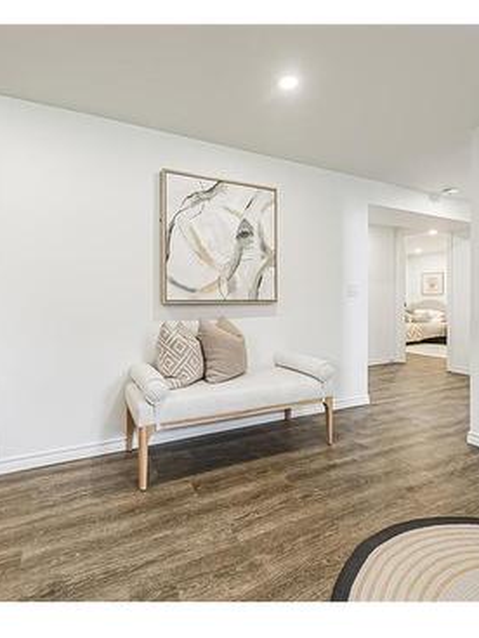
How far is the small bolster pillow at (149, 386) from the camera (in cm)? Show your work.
Edge pixels: (136, 364), (163, 399)
True span: about 24.9 cm
Span in the image = sqrt((163 - 136)^2 + (399 - 364)^2) = 44 px
Focal length: about 360 px
Depth = focal length * true span / span in the image = 360 * 24.9 / 44 = 203.7 cm
